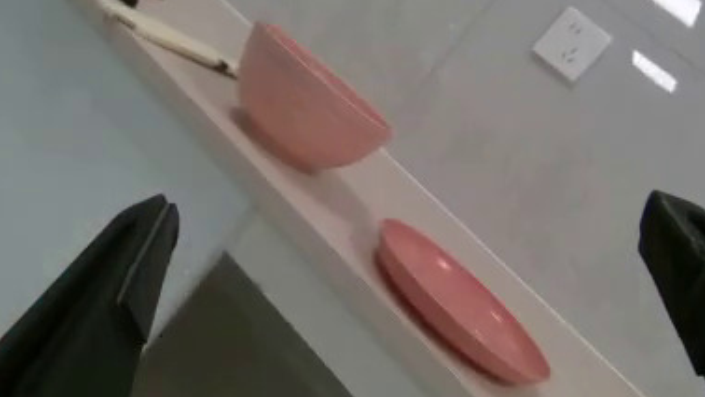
The estimated depth of the bowl at (306,101) from the camera is 18.4 inches.
The depth at the surface at (200,224) is 18.7 inches.
The surface at (530,191) is more remote from the camera than the surface at (73,71) by 16.6 inches.
Measured from the camera, the surface at (45,107) sits behind the surface at (306,150) by 2.9 inches.
Between the surface at (241,287) and the surface at (679,170), the lens is nearest to the surface at (241,287).
